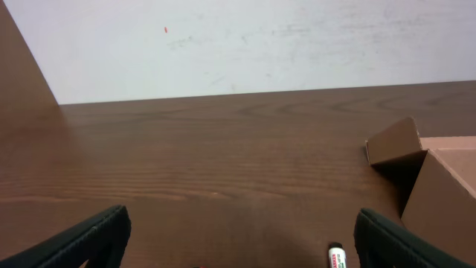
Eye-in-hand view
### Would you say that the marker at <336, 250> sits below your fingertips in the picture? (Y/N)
Y

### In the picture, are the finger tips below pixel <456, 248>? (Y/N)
N

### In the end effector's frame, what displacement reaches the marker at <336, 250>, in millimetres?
97 mm to the right, 136 mm down, 93 mm forward

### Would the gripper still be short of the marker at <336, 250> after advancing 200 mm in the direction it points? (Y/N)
N

